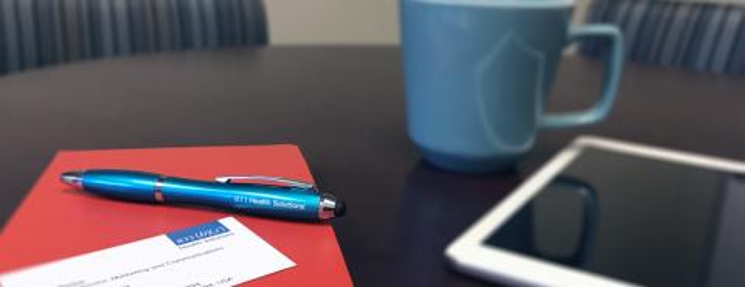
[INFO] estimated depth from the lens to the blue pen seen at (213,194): 54.1 cm.
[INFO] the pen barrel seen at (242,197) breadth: 1.3 cm.
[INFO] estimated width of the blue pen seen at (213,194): 1.4 cm.
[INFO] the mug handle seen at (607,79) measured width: 3.8 cm.
